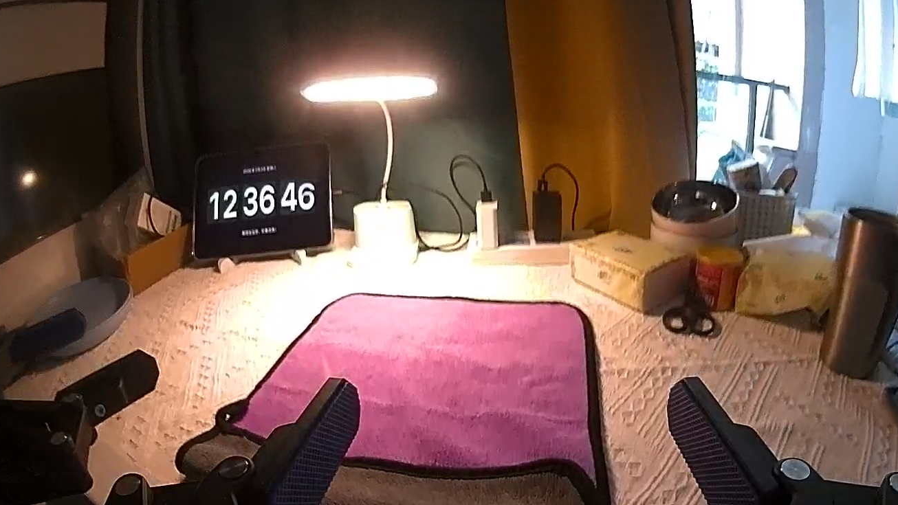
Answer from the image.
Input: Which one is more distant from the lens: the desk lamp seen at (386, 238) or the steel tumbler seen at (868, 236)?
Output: the desk lamp
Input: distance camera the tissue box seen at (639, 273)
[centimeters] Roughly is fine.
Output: 44 cm
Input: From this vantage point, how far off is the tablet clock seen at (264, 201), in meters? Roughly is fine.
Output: 0.60 m
